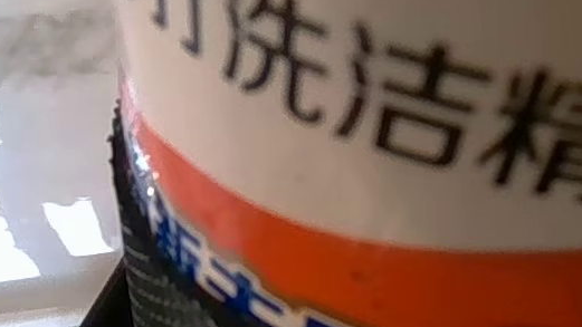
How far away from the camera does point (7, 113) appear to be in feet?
1.37

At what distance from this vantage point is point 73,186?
0.44 meters

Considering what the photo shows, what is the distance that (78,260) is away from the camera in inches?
17.43

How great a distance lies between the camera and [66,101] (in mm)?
424

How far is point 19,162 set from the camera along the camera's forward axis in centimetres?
42.5

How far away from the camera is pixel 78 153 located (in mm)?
433
